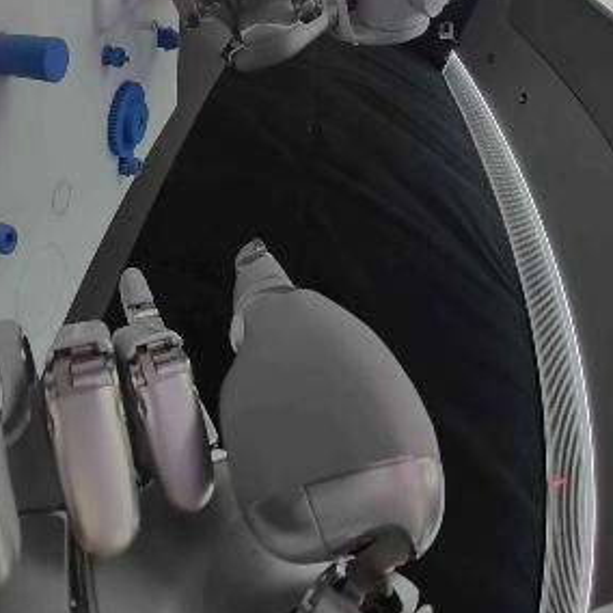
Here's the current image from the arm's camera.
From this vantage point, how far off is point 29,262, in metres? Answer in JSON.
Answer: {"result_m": 0.134}
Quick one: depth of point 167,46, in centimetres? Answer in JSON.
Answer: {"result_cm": 23.4}
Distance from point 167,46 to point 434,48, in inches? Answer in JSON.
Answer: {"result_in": 131.3}
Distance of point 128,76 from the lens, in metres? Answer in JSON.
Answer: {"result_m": 0.199}
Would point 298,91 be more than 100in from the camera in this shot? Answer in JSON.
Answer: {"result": false}
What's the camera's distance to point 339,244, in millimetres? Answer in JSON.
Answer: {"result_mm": 942}
